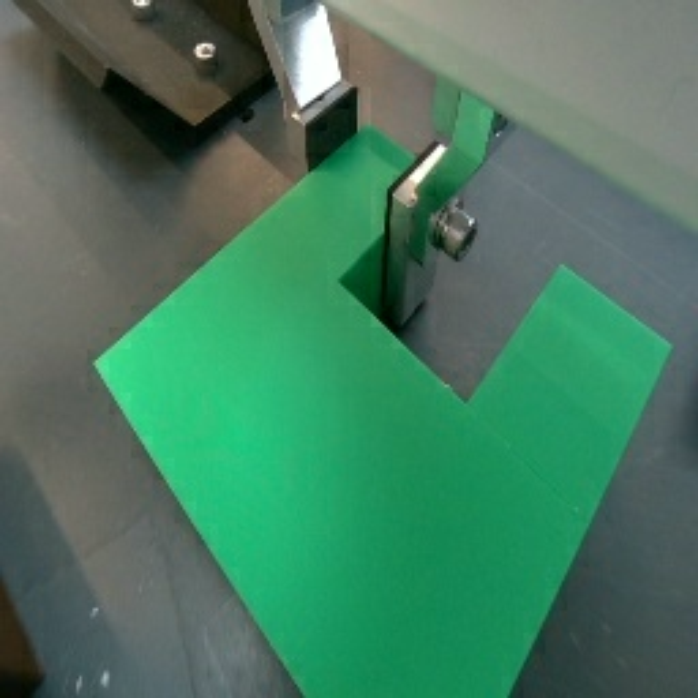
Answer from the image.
The surface at (413, 189) appears at a camera distance of 11.1 cm.
Looking at the surface at (554, 287) and the surface at (448, 331), what sits nearer the lens is the surface at (554, 287).
Of the surface at (533, 350) and the surface at (339, 140), the camera is farther from the surface at (339, 140).
